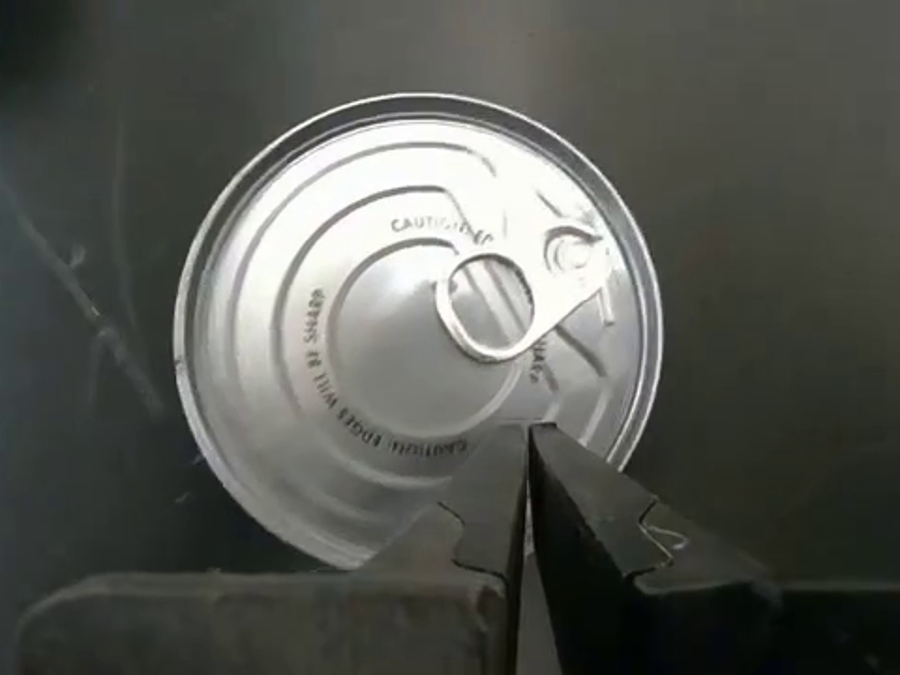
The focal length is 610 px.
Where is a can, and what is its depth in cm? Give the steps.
Position in the image: (419, 299)
Endpoints: (182, 398), (636, 227)
Apparent size = √((636 − 182)² + (398 − 227)²) = 485 px
Physical size ≈ 10.4 cm
Distance from the camera = focal length × physical size ÷ apparent size = 610 × 10.4 ÷ 485 = 13.1 cm
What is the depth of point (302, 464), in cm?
12.6
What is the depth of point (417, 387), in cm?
12.6
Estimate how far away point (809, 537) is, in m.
0.151
